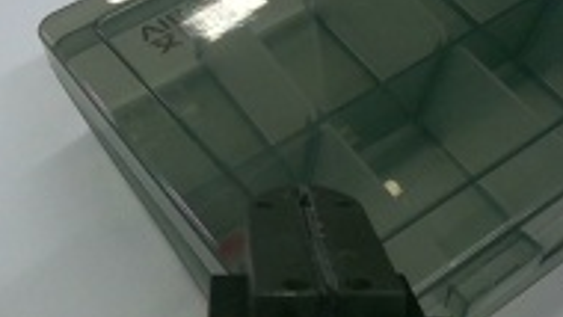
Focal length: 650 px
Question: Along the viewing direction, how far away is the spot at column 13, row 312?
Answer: About 18.6 centimetres

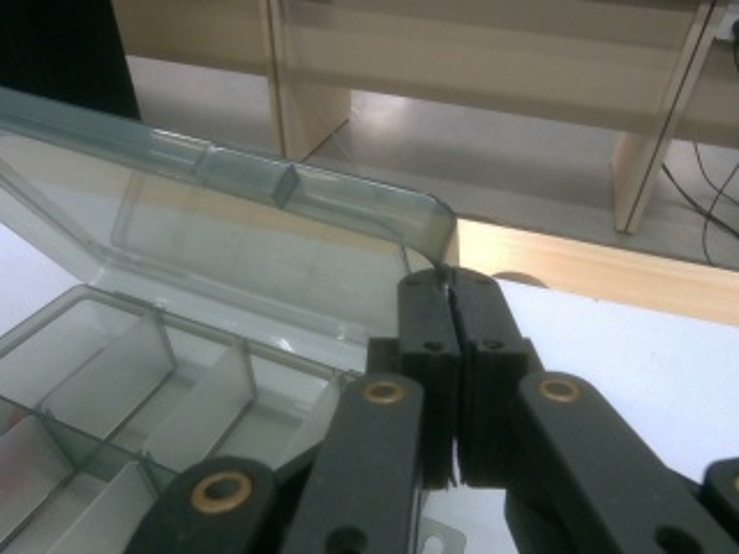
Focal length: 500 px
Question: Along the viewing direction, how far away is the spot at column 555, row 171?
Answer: About 189.7 centimetres

